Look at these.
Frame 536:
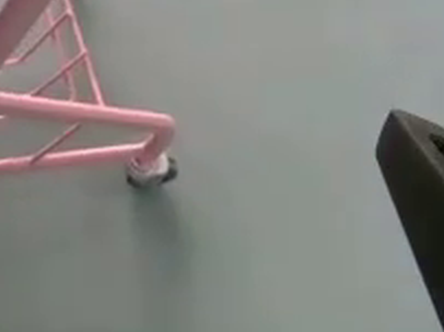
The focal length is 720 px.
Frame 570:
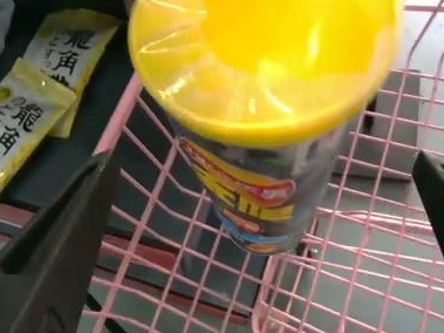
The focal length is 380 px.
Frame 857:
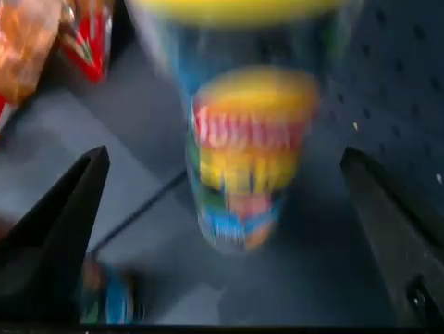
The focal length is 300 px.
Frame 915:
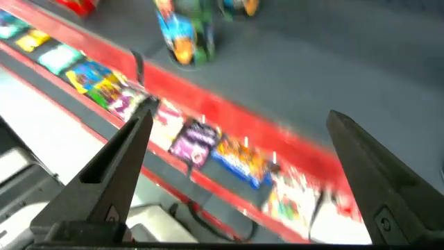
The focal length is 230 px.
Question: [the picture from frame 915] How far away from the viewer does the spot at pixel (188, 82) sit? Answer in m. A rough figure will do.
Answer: approximately 0.3m

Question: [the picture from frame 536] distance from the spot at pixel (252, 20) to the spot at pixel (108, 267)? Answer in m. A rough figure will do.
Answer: approximately 0.5m

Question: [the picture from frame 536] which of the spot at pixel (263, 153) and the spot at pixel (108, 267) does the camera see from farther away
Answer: the spot at pixel (263, 153)

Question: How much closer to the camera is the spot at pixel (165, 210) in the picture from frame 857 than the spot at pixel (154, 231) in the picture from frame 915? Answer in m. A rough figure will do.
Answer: 0.6m

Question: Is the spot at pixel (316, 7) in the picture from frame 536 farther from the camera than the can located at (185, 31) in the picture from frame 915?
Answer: yes

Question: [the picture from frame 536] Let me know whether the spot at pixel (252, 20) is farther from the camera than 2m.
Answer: no

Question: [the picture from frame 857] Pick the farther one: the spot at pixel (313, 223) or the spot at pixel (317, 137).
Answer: the spot at pixel (317, 137)

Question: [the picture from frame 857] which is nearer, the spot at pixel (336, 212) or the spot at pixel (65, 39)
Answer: the spot at pixel (336, 212)

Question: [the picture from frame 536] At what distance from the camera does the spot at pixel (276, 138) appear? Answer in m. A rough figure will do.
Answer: approximately 1.2m

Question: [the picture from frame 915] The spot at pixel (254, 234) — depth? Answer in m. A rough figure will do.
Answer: approximately 0.9m

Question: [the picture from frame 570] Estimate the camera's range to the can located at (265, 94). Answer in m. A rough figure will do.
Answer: approximately 0.1m

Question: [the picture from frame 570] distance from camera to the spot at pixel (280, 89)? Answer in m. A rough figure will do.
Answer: approximately 0.1m

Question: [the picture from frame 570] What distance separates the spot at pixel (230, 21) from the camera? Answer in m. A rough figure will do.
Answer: approximately 0.1m

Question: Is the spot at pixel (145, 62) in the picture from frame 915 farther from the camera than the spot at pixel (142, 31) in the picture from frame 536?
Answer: no

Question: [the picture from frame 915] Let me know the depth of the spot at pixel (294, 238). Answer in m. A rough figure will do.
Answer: approximately 0.6m

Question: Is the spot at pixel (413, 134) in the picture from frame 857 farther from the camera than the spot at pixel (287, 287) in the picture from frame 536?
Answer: no

